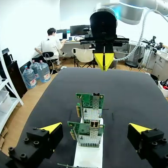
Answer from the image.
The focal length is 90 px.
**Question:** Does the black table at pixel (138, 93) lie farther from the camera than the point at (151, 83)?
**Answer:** no

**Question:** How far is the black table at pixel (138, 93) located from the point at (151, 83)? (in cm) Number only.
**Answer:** 18.9

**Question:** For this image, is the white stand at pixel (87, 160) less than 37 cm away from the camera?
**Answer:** yes

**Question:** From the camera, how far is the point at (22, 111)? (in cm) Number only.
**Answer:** 124.3

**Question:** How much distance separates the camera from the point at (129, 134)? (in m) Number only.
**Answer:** 0.086

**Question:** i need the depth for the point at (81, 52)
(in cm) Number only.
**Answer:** 166.0

